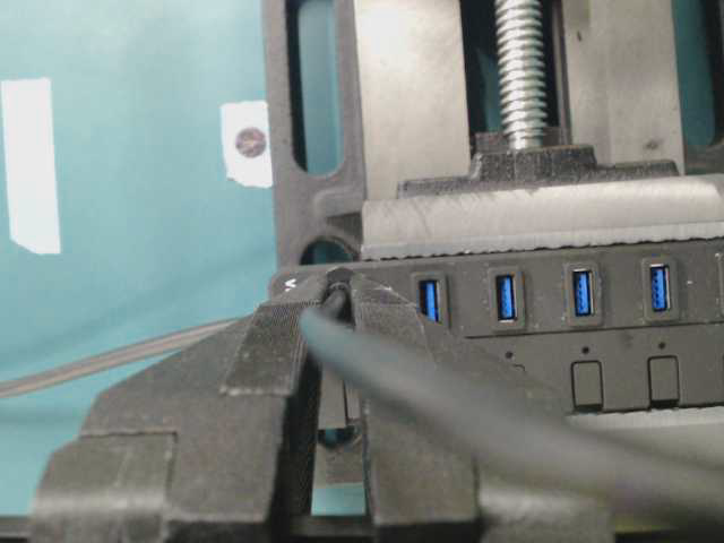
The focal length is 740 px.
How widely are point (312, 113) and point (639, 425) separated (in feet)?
0.480

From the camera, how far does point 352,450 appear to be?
0.247 m

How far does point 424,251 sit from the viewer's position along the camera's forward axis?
0.662 ft

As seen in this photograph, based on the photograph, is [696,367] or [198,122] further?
[198,122]

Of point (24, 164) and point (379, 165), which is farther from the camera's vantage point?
point (24, 164)

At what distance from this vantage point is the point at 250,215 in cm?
25.9

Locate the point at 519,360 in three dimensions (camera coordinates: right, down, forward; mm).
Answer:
(44, 22, 199)

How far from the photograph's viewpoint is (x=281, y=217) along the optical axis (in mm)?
248

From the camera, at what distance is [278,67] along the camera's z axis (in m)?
0.250

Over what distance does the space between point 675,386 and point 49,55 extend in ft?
0.763

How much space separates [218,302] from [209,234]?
0.024 m

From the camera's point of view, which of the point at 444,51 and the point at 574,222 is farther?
the point at 444,51

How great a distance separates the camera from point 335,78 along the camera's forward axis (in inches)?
10.11

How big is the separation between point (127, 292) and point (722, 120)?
8.40 inches

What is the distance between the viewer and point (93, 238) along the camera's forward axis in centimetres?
26.1

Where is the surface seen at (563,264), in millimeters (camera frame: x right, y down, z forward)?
(56, -5, 199)

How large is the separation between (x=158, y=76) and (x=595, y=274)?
164 millimetres

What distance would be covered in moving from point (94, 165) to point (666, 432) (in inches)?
8.06

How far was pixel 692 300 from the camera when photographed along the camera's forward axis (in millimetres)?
198

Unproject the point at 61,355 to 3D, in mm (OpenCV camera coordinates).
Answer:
(-105, 27, 261)

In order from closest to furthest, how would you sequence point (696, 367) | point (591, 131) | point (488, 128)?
point (696, 367) < point (591, 131) < point (488, 128)

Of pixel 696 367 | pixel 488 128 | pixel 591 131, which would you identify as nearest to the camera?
pixel 696 367

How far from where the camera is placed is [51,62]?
0.262 meters
